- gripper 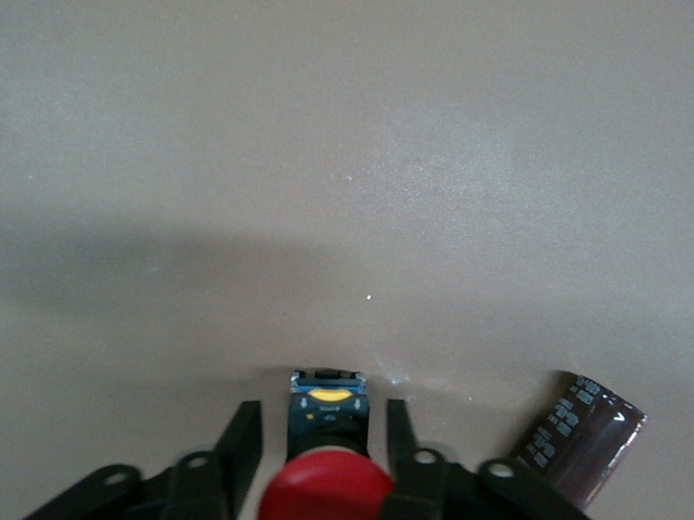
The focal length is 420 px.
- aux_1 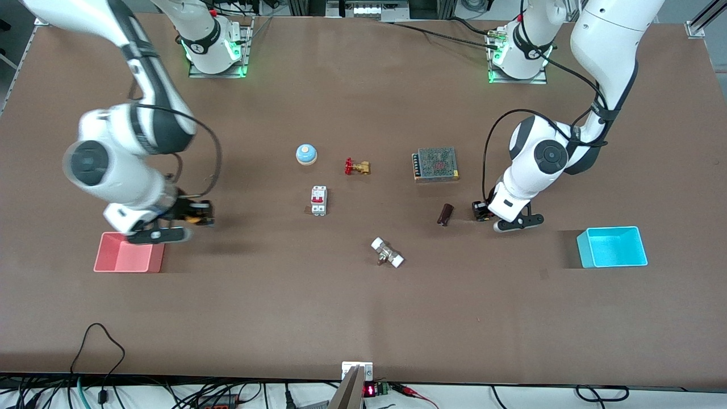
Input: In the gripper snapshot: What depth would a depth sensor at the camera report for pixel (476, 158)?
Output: 17.9 centimetres
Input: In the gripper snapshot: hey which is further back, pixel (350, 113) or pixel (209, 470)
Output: pixel (350, 113)
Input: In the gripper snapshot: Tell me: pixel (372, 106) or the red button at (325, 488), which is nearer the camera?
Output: the red button at (325, 488)
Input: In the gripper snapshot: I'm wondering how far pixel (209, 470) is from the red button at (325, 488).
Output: 3.1 centimetres
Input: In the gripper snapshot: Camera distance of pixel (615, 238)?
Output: 18.8 centimetres
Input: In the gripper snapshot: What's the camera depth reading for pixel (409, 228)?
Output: 17.9 centimetres
